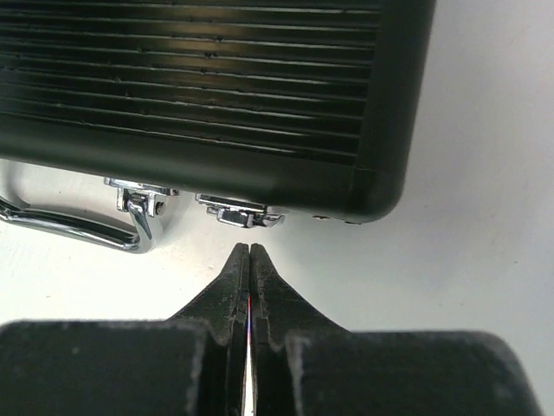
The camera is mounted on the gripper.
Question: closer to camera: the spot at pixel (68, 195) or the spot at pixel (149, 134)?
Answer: the spot at pixel (149, 134)

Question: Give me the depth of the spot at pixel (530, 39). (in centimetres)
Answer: roughly 15.0 cm

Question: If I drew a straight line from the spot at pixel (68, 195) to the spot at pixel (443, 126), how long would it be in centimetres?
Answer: roughly 18.4 cm

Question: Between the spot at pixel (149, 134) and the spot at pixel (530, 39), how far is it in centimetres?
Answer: roughly 14.9 cm

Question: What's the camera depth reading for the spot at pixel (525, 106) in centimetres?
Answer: roughly 15.0 cm

